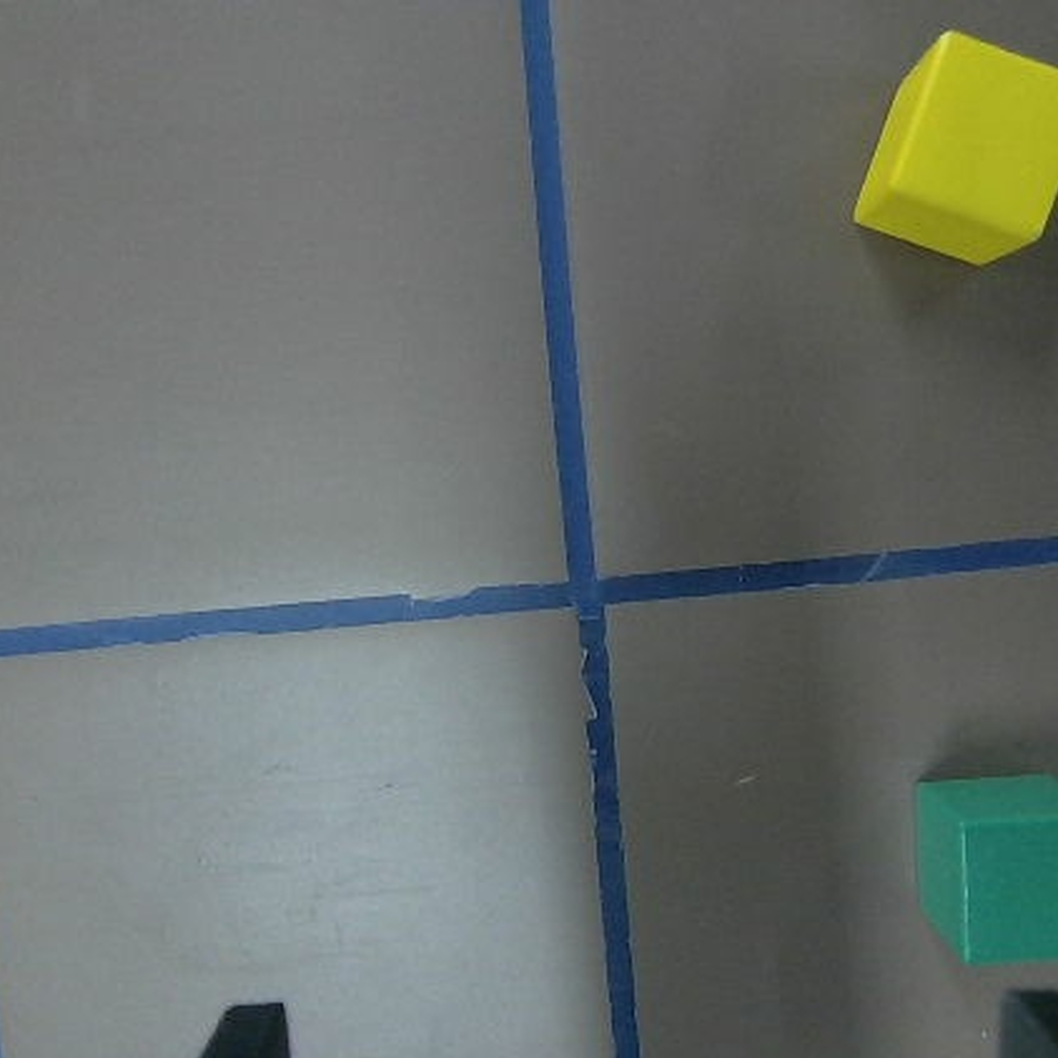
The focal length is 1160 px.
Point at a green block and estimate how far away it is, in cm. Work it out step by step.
Location: (1016, 863)
Edges: (1011, 778), (1017, 961)
Size in the image = sqrt((1017 - 1011)**2 + (961 - 778)**2) = 183 px
Actual size ~ 6.2 cm
Distance = focal length * actual size / size in the image = 1160 * 6.2 / 183 = 39.3 cm
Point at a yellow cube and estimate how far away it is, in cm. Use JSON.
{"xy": [981, 126], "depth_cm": 34.7}
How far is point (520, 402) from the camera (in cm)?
40.7
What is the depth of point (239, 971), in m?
0.43
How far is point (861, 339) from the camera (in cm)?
40.3
